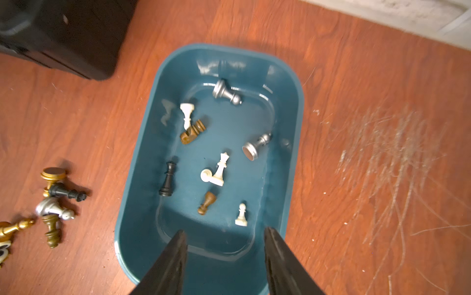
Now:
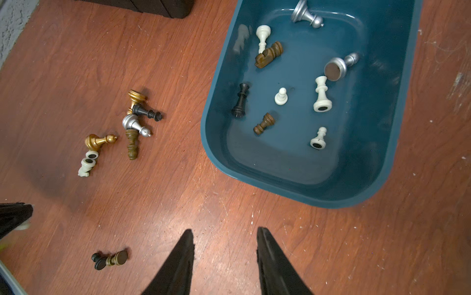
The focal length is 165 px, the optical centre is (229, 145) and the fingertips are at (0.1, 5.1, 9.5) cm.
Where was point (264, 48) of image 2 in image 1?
[189, 123]
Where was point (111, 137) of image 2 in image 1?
[25, 222]
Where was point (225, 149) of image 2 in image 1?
[155, 232]
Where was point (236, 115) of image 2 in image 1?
[164, 195]
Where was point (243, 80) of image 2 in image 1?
[170, 155]
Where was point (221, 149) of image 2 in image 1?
[149, 237]
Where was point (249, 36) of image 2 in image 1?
[174, 107]
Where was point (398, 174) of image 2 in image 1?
[302, 241]
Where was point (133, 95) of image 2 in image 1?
[47, 177]
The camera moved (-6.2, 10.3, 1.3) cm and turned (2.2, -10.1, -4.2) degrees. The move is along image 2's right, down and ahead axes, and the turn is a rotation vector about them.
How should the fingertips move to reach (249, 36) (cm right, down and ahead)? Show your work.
Match in image 1: (174, 107)
Lens distortion: small
Corrected for the turn = (174, 107) rotated by (-2.2, 10.1, 4.2) degrees = (208, 112)
Disparity in y = 112 - 36 = 76 px
Pixels from centre = 112 - 145 = -33 px
Depth = (focal length * move down - pixels from centre * move ahead) / disparity = (165 * 10.3 - (-33) * 1.3) / 76 = (1699.5 - (-42.9)) / 76 = 1742.4 / 76 = 22.9 cm
Right of the camera: about 2.8 cm
Down from the camera: about -14.2 cm
From the fingertips = (right, down, depth) - fingertips = (2.8, -14.2, 22.9) - (0.1, 5.1, 9.5) = (2.7, -19.3, 13.4) cm
Between the fingers? no
